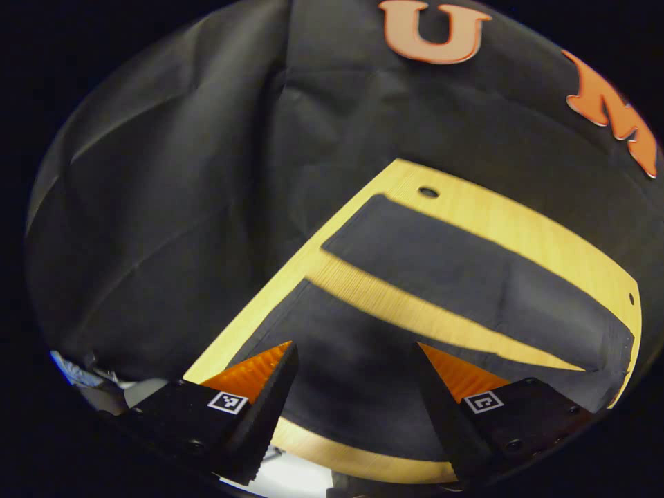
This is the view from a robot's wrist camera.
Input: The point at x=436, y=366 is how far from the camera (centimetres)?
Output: 9.9 cm
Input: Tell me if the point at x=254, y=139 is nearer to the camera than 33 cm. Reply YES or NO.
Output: NO
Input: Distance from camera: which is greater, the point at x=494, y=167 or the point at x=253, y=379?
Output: the point at x=494, y=167
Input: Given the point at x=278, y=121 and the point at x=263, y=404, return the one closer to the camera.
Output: the point at x=263, y=404
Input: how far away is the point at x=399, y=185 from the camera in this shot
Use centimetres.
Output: 48.8 cm
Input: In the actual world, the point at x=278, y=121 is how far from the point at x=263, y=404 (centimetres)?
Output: 85.9 cm
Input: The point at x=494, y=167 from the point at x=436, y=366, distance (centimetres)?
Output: 66.4 cm
